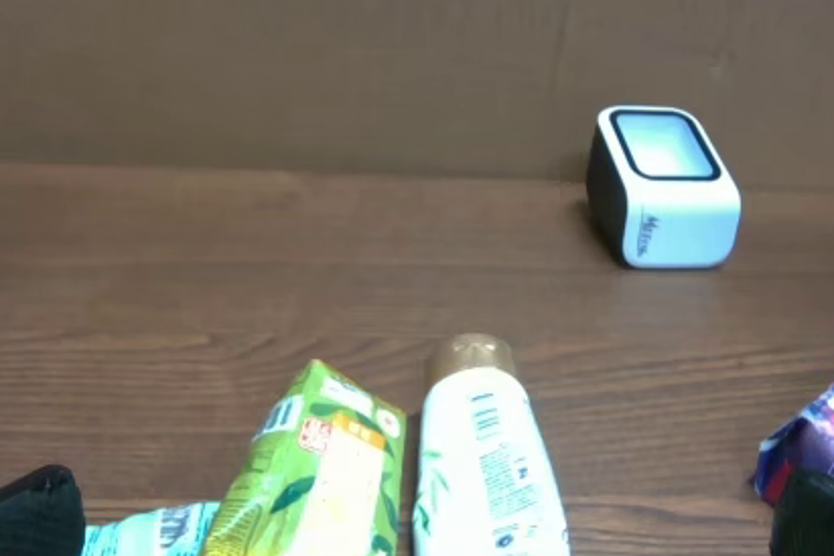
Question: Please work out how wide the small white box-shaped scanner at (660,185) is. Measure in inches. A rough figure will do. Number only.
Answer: 4

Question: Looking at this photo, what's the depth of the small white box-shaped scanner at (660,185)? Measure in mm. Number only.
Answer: 480

